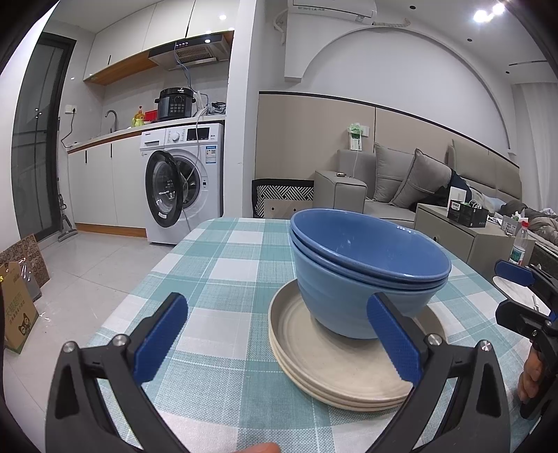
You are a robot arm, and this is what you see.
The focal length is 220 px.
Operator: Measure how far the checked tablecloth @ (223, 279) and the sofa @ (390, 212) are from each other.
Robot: ~121.1 centimeters
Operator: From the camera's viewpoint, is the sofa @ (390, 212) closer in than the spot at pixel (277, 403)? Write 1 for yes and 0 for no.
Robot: 0
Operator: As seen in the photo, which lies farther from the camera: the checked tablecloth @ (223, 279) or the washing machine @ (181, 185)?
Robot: the washing machine
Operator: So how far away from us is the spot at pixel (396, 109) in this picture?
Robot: ~155.5 centimeters
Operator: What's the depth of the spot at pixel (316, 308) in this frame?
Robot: ~17.6 centimeters
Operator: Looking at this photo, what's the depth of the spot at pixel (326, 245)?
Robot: ~25.1 centimeters
